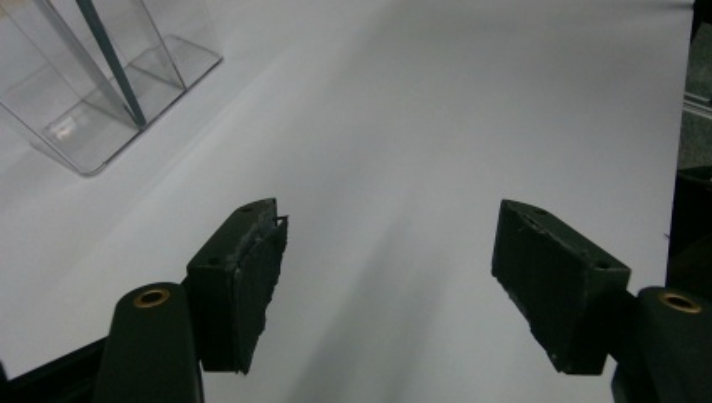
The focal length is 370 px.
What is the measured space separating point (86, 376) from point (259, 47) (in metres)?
0.27

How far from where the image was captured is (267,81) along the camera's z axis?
0.858 feet

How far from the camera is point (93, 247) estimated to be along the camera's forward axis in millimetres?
197

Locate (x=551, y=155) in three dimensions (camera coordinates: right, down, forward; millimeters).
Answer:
(124, -30, 231)

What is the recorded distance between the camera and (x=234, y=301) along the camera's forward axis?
0.228ft

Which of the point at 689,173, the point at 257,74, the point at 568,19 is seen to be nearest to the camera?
the point at 257,74

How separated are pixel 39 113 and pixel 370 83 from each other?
19.1 cm

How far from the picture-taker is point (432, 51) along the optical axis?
27.9cm

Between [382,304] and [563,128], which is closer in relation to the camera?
[382,304]

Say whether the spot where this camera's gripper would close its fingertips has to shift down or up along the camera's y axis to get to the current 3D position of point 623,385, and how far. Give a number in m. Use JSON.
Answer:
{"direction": "down", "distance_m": 0.025}

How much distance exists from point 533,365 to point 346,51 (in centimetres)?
23.8

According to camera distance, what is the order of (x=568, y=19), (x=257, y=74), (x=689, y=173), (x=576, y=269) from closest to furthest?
(x=576, y=269), (x=257, y=74), (x=568, y=19), (x=689, y=173)

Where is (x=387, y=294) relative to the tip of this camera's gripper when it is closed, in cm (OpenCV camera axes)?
(0.6, 4.0, 7.2)

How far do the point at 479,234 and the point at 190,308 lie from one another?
16.8cm

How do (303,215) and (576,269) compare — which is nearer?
(576,269)

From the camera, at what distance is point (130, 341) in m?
0.06

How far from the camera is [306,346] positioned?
173 millimetres

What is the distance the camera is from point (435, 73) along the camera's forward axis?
267 millimetres

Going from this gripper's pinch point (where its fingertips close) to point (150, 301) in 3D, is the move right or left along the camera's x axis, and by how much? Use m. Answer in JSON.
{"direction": "left", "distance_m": 0.048}

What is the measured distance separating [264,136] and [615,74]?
259mm

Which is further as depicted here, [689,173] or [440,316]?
[689,173]

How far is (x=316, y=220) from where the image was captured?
0.679 feet

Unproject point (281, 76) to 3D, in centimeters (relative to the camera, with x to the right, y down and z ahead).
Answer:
(-5.4, -9.1, 26.4)

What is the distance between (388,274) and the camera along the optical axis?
0.19m

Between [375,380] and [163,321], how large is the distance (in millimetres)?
129

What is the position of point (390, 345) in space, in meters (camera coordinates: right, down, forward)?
(0.016, 0.068, 0.174)

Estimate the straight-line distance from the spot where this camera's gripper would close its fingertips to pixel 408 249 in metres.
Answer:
0.09
